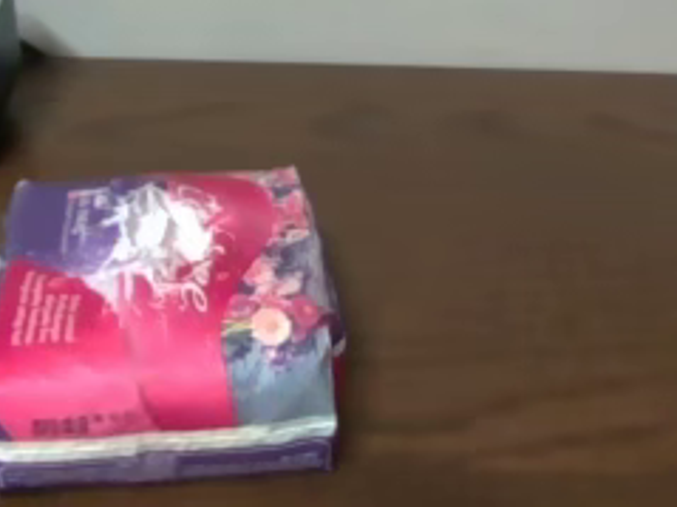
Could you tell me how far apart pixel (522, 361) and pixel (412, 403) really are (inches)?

Best guess: 2.1 inches.

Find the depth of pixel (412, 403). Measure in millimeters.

The depth is 349 millimeters.

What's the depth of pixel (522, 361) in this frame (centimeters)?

37.2 centimeters.

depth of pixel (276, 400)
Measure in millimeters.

Roughly 296 millimeters from the viewpoint.

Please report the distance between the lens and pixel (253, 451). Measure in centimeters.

Maybe 30.4 centimeters.

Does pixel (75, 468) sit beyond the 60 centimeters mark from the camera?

no

